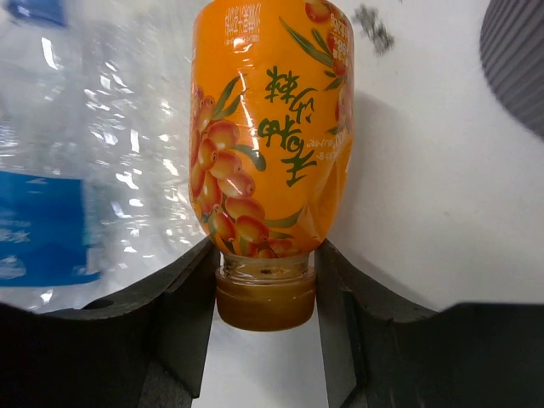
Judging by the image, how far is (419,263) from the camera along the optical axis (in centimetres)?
16.9

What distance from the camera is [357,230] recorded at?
0.177 metres

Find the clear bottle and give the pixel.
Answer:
(41, 123)

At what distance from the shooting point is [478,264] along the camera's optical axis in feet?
0.534

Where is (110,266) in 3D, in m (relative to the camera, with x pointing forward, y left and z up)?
(0.209, 0.107, -0.041)

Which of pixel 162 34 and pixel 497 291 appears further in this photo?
pixel 162 34

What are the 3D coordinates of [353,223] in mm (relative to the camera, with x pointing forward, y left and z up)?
(177, -39, -12)

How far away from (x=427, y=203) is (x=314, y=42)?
106 mm

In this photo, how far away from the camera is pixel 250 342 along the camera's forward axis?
0.186 meters

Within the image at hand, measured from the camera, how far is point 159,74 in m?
0.208

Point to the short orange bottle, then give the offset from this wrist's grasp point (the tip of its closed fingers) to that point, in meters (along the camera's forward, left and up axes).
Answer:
[272, 127], offset (-0.046, -0.004, 0.042)

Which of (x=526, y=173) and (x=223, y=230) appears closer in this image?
(x=223, y=230)

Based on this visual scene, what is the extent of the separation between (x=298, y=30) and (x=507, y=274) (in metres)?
0.148

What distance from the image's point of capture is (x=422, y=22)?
0.573 feet

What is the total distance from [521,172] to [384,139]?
0.219ft

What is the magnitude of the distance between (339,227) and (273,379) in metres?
0.091

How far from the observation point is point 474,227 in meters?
0.164

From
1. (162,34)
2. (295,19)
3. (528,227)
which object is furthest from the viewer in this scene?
(162,34)

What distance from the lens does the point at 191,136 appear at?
12.1cm
